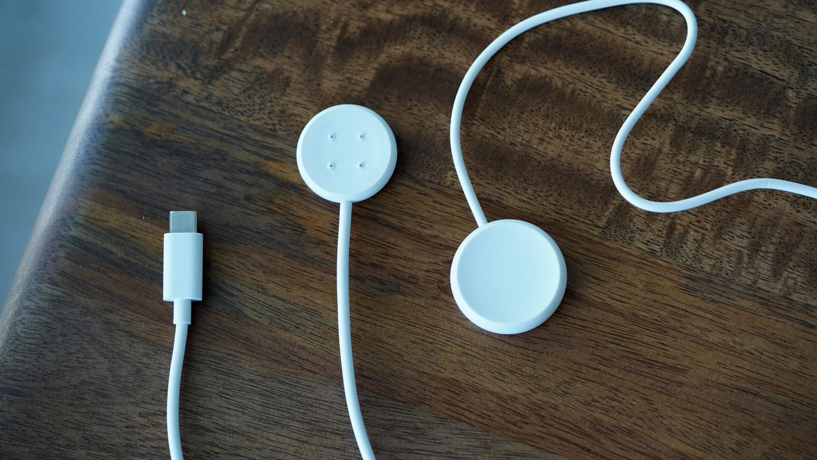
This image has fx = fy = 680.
### Of the surface at [656, 372] and the surface at [218, 152], which one is farther from the camera?
I'd go with the surface at [218, 152].

### From this vantage point, how far off is the circular charging disc @ [508, 277]?
It's about 202 mm away.

### Distance of the surface at [447, 347] from the lens?
It's about 206 mm away.

